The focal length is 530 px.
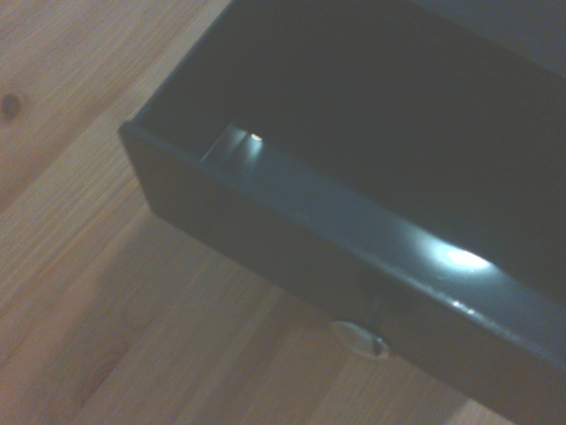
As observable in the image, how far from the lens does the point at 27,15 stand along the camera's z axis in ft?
1.16

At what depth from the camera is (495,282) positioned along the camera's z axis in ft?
0.87

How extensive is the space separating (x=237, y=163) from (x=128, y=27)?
13.8cm

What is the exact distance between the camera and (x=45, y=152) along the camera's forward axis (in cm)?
31.1

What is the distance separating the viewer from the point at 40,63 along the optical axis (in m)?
0.34

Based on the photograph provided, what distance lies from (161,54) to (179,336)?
0.18 metres

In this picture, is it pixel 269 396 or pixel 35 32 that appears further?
pixel 35 32

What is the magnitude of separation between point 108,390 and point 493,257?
0.653 feet

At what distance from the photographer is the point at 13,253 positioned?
284 millimetres

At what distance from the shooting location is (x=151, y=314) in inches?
10.76

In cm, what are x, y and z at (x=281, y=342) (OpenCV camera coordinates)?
(0.1, 6.2, 26.9)

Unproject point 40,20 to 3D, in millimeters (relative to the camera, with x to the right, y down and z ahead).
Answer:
(-157, -129, 352)

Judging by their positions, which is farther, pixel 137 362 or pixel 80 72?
pixel 80 72

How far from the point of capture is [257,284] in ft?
0.93

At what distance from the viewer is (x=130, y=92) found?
0.33m

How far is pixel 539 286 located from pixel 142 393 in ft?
0.65

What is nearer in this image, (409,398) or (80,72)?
(409,398)

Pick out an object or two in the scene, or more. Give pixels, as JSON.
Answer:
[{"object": "small pale knob", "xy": [359, 339]}]
